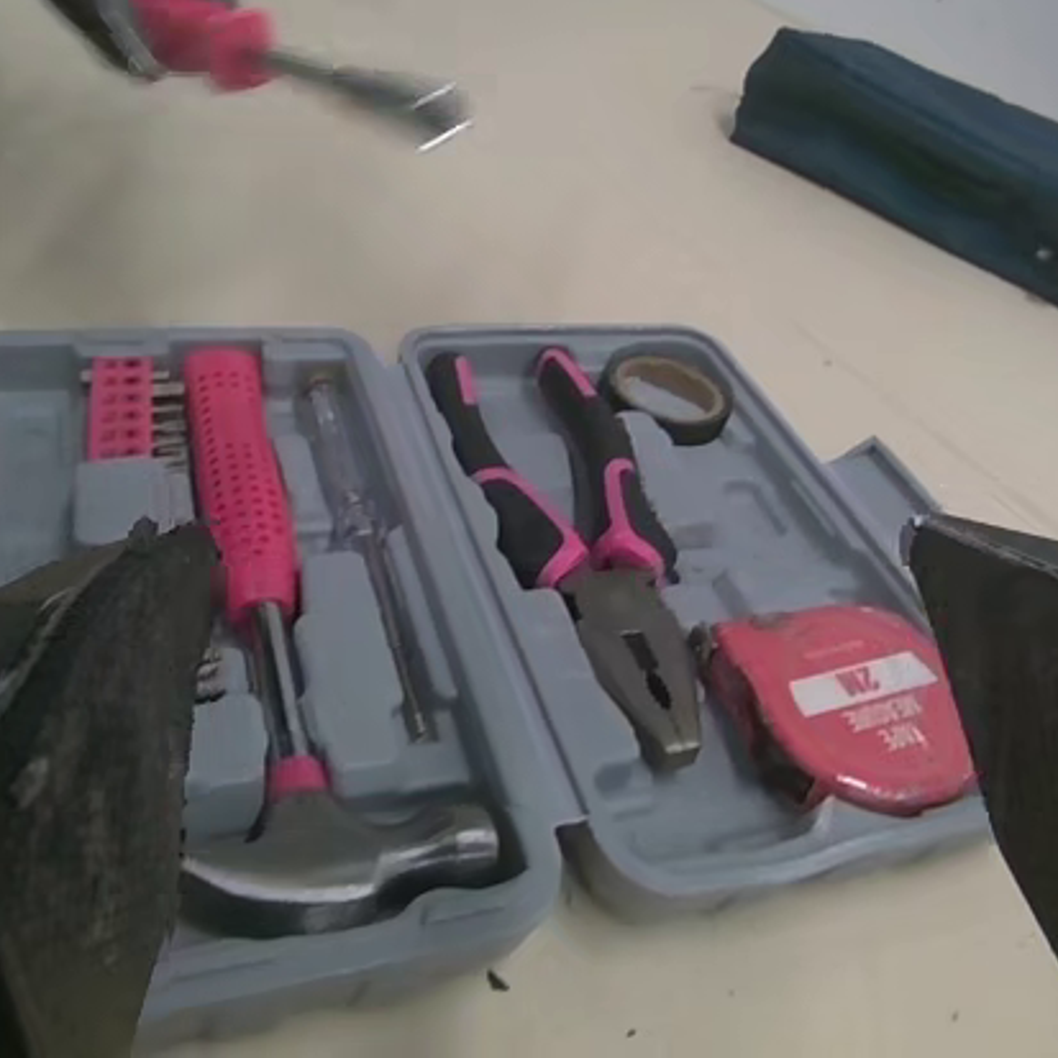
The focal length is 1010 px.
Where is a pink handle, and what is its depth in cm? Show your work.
Pixel: (236, 470)
Edges: (197, 494), (280, 477)
Apparent span = sqrt((280 - 197)**2 + (494 - 477)**2) = 85 px
Real span ~ 2.1 cm
Distance = focal length * real span / apparent span = 1010 * 2.1 / 85 = 25.0 cm
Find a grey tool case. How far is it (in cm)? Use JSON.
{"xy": [780, 531], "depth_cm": 29.1}
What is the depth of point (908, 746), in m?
0.218
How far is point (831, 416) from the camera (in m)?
0.366
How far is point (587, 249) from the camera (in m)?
0.430
